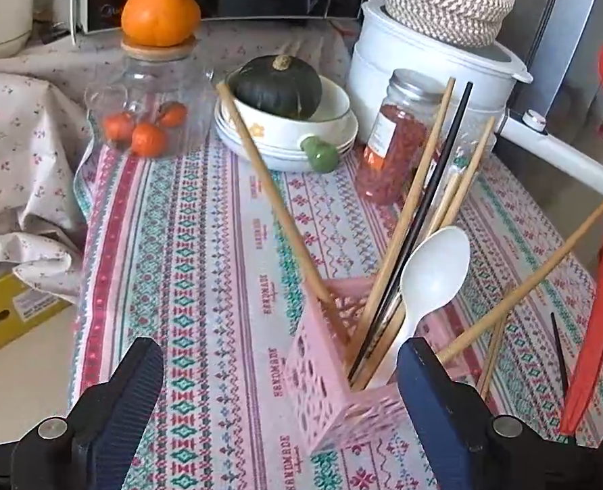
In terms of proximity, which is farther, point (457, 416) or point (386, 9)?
point (386, 9)

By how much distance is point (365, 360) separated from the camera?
0.252 meters

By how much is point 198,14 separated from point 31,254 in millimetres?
401

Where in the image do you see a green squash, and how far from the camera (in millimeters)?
[282,92], 430 millimeters

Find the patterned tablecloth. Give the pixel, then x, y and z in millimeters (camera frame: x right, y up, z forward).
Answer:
[226, 457], at (-48, -140, 245)

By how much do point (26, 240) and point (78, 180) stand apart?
12.7 cm

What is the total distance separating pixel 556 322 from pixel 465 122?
0.246m

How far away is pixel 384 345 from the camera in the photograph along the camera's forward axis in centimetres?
24.7

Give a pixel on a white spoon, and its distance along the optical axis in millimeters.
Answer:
(433, 274), 230 millimeters

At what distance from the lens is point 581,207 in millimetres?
1370

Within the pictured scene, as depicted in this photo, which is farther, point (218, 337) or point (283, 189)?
point (283, 189)

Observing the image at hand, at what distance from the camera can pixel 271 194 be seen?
0.195m

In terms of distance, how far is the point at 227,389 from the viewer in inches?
11.14

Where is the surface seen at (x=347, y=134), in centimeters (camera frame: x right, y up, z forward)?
(5.4, 12.8, 47.0)

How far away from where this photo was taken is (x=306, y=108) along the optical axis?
0.446 m

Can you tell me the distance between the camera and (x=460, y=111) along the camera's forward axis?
23.7cm

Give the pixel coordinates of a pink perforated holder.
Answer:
(349, 382)

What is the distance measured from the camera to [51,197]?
48.3 cm

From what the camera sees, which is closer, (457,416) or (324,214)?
(457,416)

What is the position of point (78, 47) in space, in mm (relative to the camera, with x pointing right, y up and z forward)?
(-285, 254, 434)

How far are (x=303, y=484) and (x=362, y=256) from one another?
0.759 ft

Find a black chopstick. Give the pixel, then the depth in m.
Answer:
[431, 186], 0.234 m
